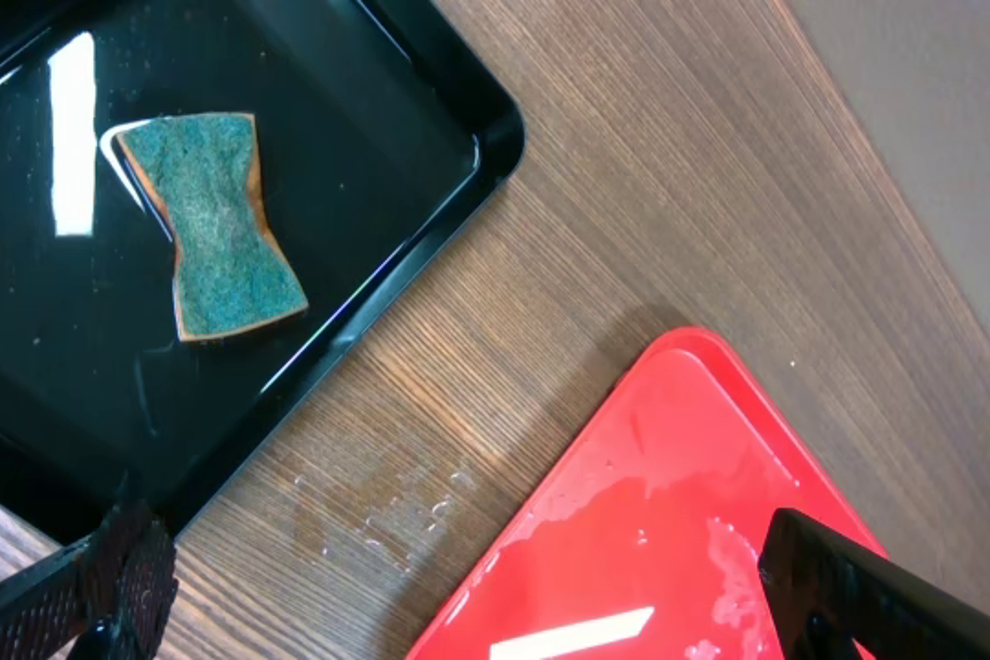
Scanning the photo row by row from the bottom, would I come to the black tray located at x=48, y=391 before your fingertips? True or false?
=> False.
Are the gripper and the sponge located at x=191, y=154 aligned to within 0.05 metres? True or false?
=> False.
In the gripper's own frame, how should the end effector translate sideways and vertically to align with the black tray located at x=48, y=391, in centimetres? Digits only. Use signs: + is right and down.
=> [-17.7, 6.0]
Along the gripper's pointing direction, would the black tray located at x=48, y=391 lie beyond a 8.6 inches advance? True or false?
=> False.
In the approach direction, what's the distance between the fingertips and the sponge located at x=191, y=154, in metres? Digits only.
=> 0.174
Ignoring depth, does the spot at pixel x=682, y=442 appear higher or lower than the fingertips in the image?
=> Higher.
